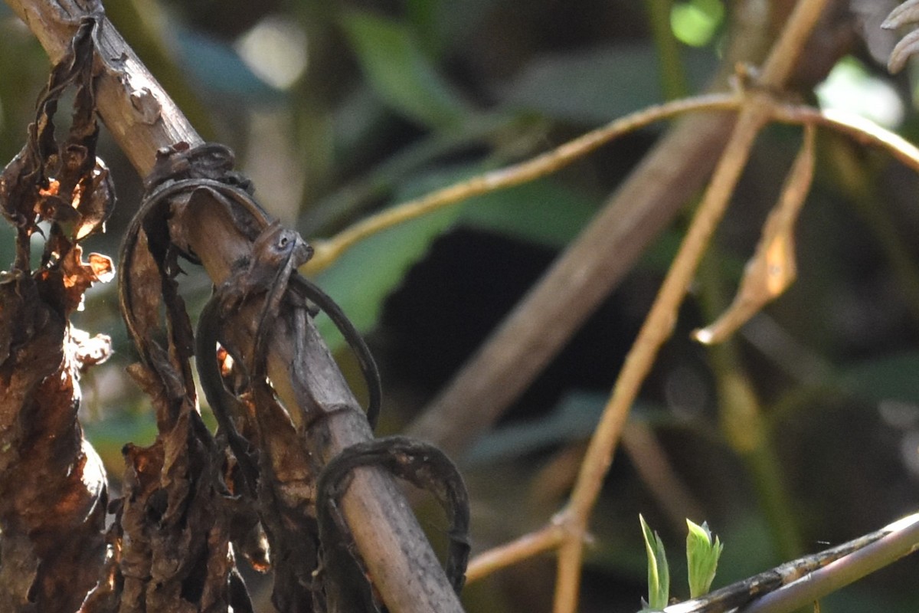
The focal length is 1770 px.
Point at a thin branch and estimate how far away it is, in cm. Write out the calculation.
Location: (510, 175)
Edge pixels: (304, 267), (734, 93)
Apparent size = √((734 - 304)² + (267 - 93)²) = 464 px
Real size ≈ 11.0 cm
Distance = focal length × real size / apparent size = 1770 × 11.0 / 464 = 42.0 cm
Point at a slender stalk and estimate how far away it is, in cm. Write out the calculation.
Location: (515, 552)
Edge pixels: (466, 574), (564, 530)
Apparent size = √((564 - 466)² + (574 - 530)²) = 107 px
Real size ≈ 2.4 cm
Distance = focal length × real size / apparent size = 1770 × 2.4 / 107 = 39.7 cm
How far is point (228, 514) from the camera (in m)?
0.300
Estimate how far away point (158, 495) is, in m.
0.302
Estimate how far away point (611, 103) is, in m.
0.612
